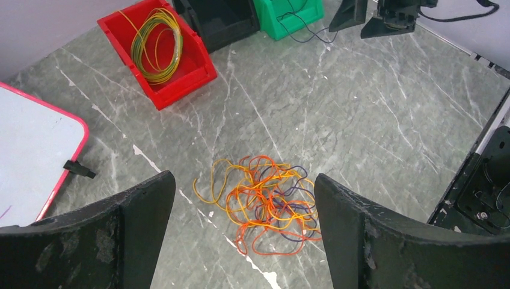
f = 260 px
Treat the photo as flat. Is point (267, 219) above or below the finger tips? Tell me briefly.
In the photo, point (267, 219) is below the finger tips.
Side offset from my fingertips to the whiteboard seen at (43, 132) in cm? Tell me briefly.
It's 28.7 centimeters to the left.
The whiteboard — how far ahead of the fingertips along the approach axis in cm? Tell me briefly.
Roughly 15.5 centimeters ahead of the tips.
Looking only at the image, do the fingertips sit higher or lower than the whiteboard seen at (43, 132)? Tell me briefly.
In the image, the fingertips appear lower than the whiteboard seen at (43, 132).
